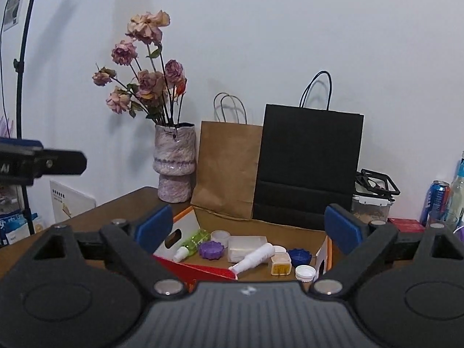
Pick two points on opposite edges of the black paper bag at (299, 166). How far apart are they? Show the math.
Physical size ≈ 24.9 cm
Edges: (258, 161), (355, 174)
Size in the image = √((355 - 258)² + (174 - 161)²) = 98 px
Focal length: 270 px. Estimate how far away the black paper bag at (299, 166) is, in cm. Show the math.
Depth = focal length × physical size / size in the image = 270 × 24.9 / 98 = 68.6 cm
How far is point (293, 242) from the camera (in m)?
0.571
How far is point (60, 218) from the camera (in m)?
1.207
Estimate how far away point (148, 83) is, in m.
0.663
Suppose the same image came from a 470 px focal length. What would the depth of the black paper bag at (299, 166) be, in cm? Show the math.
Depth = focal length × physical size / size in the image = 470 × 24.9 / 98 = 119.4 cm
